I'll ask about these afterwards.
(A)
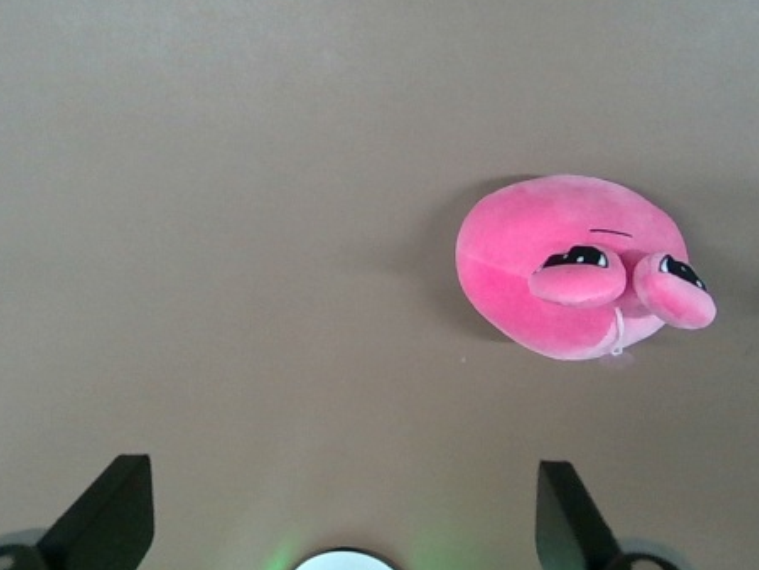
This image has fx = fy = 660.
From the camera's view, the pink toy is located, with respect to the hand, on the right.
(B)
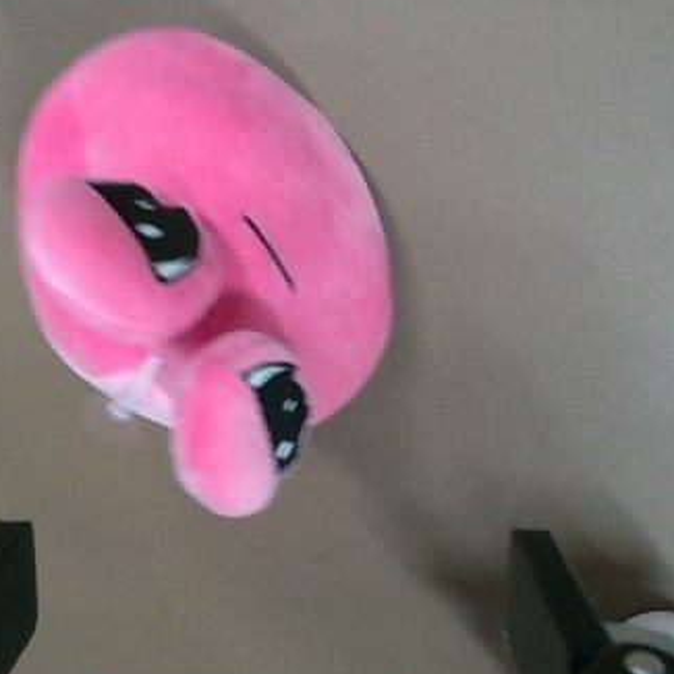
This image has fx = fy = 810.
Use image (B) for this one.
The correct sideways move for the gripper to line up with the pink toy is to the left.
